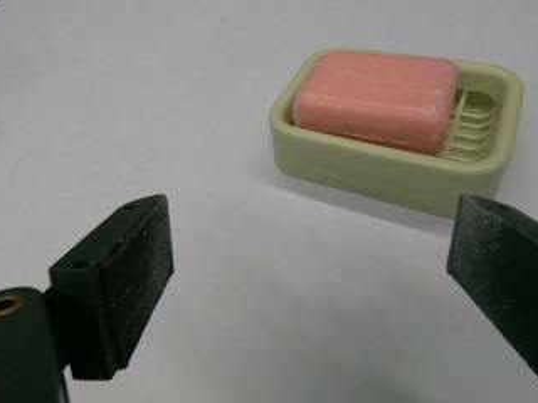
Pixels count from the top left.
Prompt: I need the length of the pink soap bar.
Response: 73 mm

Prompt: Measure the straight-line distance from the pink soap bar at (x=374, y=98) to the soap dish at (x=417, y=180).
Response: 45 mm

